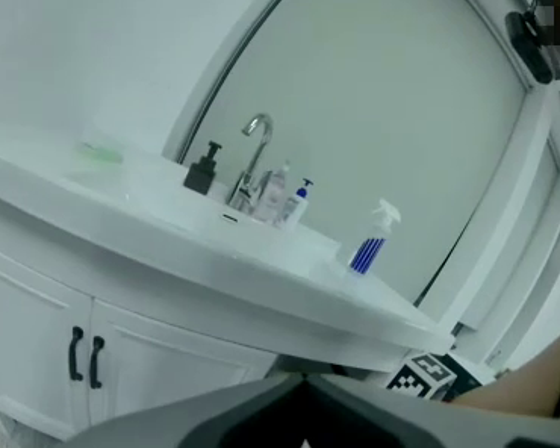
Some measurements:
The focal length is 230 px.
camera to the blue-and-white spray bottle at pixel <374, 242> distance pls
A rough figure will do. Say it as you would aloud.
sixty-six centimetres

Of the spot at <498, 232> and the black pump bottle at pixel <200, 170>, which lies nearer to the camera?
the black pump bottle at pixel <200, 170>

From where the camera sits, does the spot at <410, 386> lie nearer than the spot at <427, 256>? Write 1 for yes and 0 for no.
1

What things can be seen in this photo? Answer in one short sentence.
There is a white counter with a sink, a faucet, several bottles, a large mirror and a white cabinet with dark handles.

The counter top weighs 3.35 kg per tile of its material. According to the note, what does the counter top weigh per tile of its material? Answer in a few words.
3.35 kg per tile

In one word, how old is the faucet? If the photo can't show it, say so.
Unknown

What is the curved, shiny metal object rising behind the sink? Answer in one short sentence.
It is a faucet.

